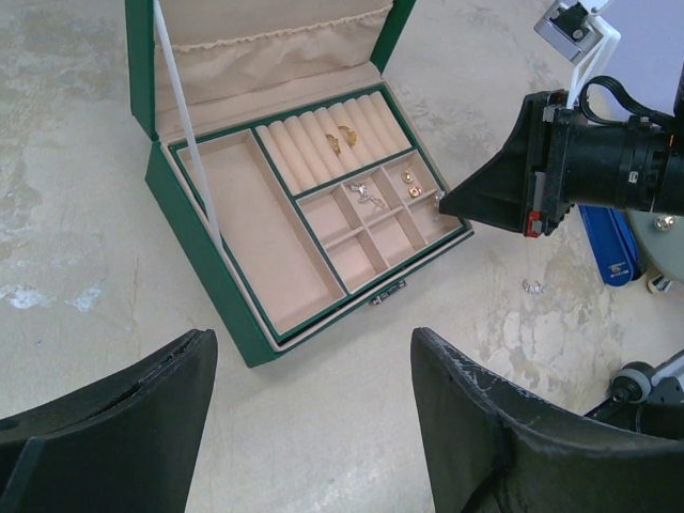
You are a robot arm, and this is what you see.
- how far away is the spot at (594, 339) from the camera in this shot
Tell me briefly.
- Looks like 549 millimetres.
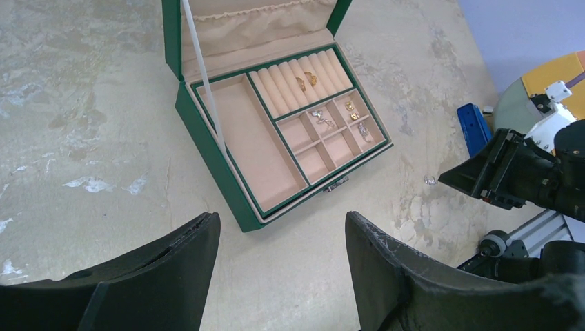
- how far away is the spot at (49, 132) from the camera in this shot
Tell me briefly.
- Looks like 286 millimetres.
